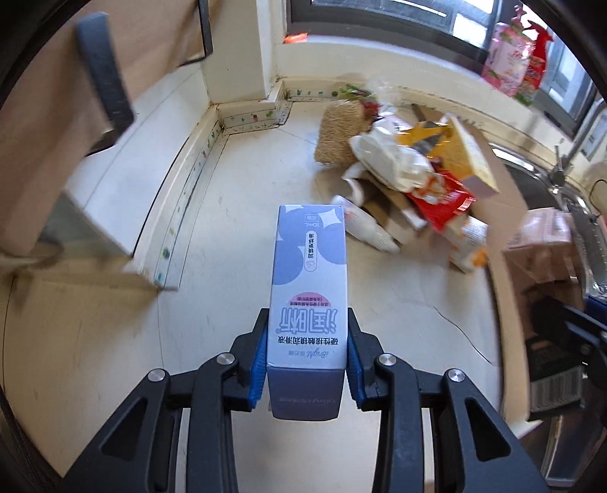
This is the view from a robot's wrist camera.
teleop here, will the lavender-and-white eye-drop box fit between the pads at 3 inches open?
Yes.
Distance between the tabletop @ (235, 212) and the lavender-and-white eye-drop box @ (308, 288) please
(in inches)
6.4 inches.
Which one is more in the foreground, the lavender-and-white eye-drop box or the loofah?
The lavender-and-white eye-drop box.
